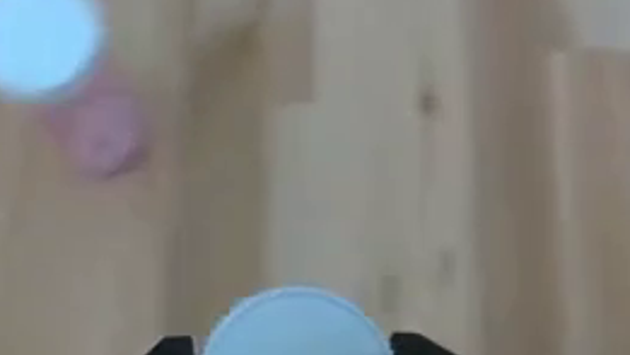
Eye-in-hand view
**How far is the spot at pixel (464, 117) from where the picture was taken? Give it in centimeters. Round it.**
38 centimeters.

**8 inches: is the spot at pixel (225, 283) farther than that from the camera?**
Yes.

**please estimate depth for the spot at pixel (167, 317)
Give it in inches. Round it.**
8 inches.

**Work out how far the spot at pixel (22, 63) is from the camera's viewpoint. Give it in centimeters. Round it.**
15 centimeters.

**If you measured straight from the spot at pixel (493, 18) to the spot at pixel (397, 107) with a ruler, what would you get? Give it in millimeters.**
66 millimeters.

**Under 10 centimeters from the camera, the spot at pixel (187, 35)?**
No.

